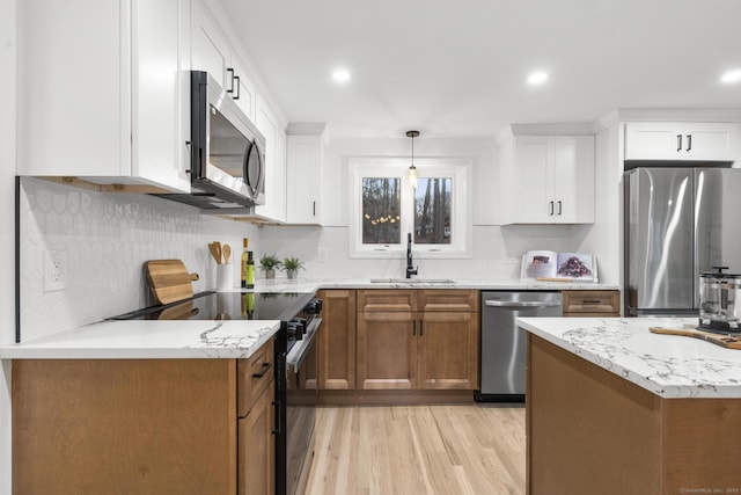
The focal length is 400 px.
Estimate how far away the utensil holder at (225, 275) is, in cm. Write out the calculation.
Edges: (224, 263), (224, 291)
Actual span parallel to the image plane ≈ 17.9 cm
Apparent span = 291 − 263 = 28 px
Distance from the camera = focal length × actual span ÷ apparent span = 400 × 17.9 ÷ 28 = 255.7 cm
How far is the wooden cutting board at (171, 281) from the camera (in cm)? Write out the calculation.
Edges: (145, 279), (198, 279)
Actual span parallel to the image plane ≈ 26.0 cm
Apparent span = 198 − 145 = 53 px
Distance from the camera = focal length × actual span ÷ apparent span = 400 × 26.0 ÷ 53 = 196.2 cm
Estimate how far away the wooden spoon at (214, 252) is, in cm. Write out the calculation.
Edges: (212, 241), (220, 264)
Actual span parallel to the image plane ≈ 15.4 cm
Apparent span = √((220 − 212)² + (264 − 241)²) = 24 px
Distance from the camera = focal length × actual span ÷ apparent span = 400 × 15.4 ÷ 24 = 256.7 cm
